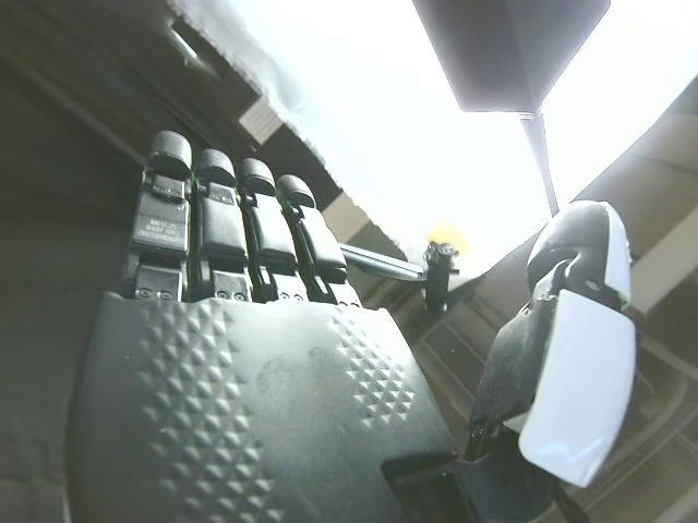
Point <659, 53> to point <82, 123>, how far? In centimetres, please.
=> 90.9
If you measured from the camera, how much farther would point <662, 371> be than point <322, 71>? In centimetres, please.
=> 110.3
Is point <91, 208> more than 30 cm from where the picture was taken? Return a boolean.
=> true
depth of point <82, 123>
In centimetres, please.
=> 46.5
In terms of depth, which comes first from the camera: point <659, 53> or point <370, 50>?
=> point <370, 50>
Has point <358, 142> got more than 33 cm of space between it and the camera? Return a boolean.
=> true
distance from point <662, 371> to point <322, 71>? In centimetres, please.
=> 186.3
